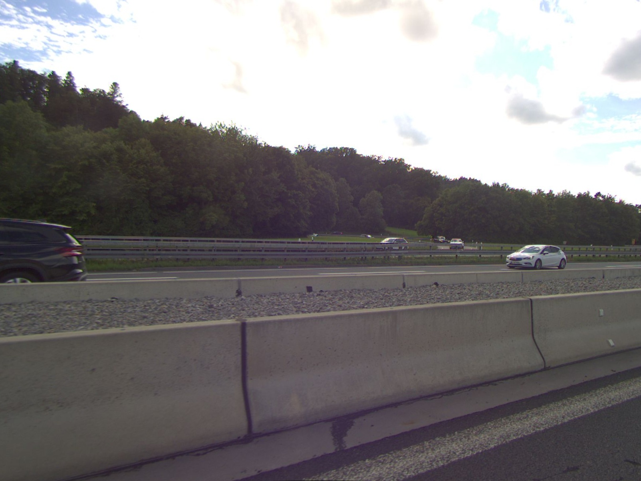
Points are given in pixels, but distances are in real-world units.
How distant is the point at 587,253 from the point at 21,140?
58.3m

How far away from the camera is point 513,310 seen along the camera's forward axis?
16.3 feet

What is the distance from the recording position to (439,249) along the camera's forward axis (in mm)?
27942

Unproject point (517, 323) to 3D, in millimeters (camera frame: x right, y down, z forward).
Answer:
(2490, 1004, 4973)

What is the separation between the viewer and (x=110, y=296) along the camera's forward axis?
191 inches

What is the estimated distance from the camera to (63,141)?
1565 inches

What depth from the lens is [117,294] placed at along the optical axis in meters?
5.01

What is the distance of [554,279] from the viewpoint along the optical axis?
8.91 metres

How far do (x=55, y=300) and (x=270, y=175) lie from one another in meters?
51.0

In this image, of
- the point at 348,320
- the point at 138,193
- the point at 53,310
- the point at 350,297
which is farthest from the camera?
the point at 138,193

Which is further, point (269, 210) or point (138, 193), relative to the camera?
point (269, 210)

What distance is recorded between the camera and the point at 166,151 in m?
49.9

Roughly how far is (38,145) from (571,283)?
47.3 m

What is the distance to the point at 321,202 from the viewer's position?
7256 cm

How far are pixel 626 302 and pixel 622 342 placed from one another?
2.58 ft

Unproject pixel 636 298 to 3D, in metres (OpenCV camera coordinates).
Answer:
(5.31, 0.94, 6.60)

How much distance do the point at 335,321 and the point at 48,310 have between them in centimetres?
303

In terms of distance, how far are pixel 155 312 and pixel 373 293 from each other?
321 cm

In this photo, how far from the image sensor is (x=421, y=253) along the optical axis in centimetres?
2922

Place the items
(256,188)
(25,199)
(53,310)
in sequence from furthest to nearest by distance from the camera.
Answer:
(256,188) → (25,199) → (53,310)

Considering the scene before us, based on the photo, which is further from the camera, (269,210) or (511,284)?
(269,210)

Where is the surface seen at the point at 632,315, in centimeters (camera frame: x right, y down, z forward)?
(516, 120, 649)

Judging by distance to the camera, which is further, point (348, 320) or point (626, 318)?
point (626, 318)
